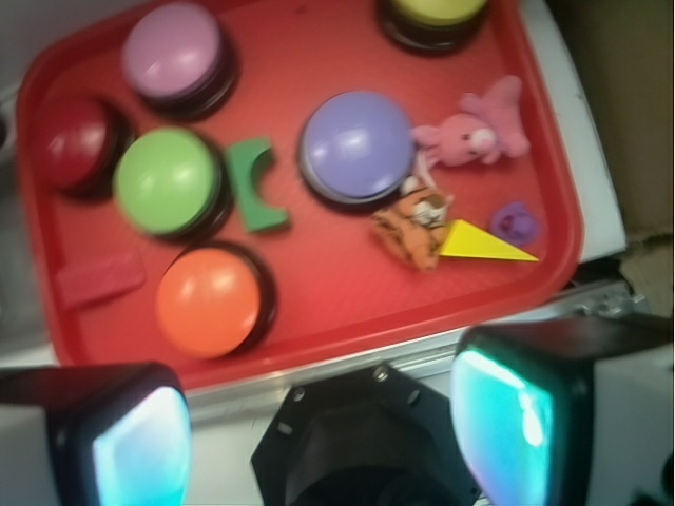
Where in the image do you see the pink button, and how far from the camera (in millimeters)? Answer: (171, 51), 240mm
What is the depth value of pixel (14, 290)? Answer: about 282mm
